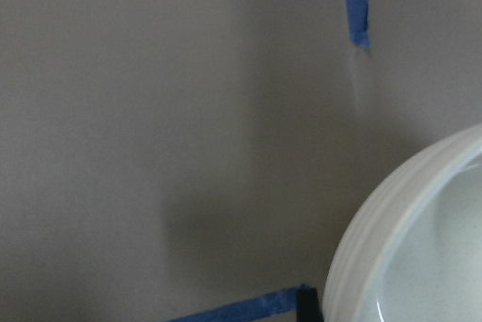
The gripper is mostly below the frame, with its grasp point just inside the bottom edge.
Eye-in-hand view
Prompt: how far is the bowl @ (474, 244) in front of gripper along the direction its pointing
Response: Approx. 0.9 inches.

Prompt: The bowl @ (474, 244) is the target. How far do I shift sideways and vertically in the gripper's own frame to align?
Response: 2.5 inches to the right / 0.8 inches up.

